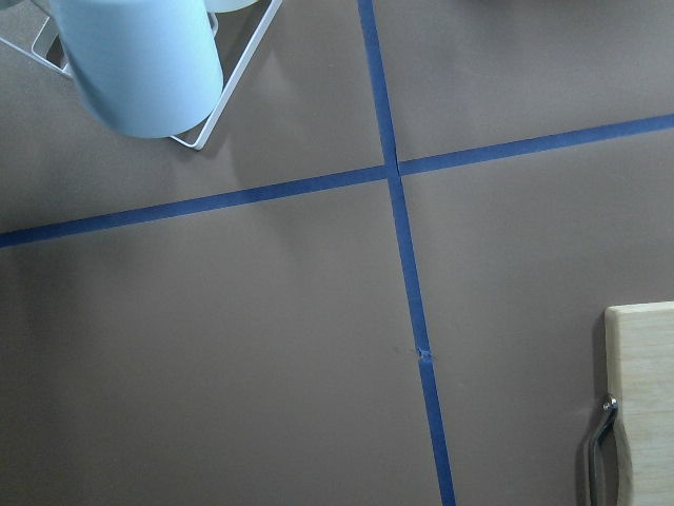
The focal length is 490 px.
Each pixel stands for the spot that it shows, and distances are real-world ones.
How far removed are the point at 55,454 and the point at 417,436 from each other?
271mm

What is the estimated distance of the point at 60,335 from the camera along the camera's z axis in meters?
0.360

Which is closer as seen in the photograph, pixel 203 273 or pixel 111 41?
pixel 111 41

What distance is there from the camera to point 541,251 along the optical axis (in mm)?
349

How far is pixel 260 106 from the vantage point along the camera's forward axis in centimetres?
34.7

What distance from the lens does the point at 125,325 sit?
35.9 centimetres

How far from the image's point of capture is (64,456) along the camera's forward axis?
1.201 feet

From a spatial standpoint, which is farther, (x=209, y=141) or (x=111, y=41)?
(x=209, y=141)

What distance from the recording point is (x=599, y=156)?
1.128ft

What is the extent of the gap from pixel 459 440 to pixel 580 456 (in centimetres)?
8.9

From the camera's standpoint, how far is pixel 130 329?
0.359 meters

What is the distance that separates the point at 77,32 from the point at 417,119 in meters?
0.216

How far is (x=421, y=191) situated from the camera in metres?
0.348

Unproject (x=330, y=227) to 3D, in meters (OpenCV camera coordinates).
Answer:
(-0.005, -0.021, 0.351)

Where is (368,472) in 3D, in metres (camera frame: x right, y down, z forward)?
(0.023, 0.160, 0.362)

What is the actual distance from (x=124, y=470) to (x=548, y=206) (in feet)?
1.200

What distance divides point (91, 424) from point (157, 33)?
289 mm

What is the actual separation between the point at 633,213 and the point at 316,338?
0.242 m

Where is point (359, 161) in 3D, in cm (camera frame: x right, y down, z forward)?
(1.6, -6.7, 34.8)

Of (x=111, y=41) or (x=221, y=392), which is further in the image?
(x=221, y=392)

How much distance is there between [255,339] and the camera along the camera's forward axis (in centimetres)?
35.8
